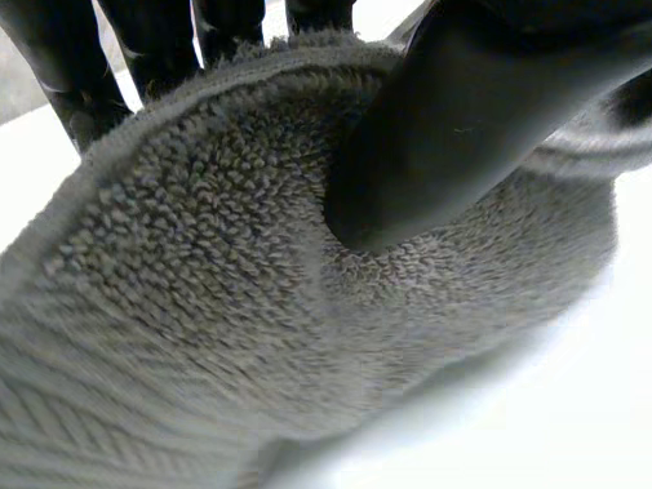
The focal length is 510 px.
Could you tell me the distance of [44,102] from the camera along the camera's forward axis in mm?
662

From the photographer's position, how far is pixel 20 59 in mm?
626

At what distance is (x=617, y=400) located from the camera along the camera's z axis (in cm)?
23.2

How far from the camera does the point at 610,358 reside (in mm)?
247

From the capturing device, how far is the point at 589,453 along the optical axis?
21.7 cm

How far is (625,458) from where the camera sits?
0.21 meters
